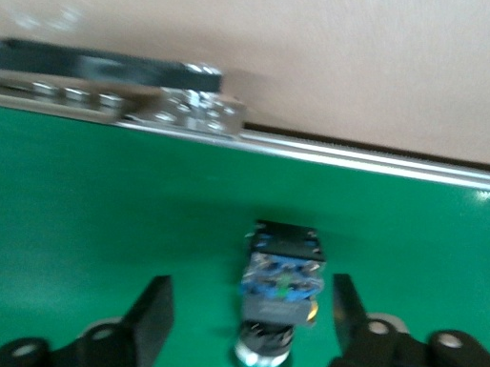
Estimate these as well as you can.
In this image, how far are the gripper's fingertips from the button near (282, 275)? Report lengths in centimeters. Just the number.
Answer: 1.5
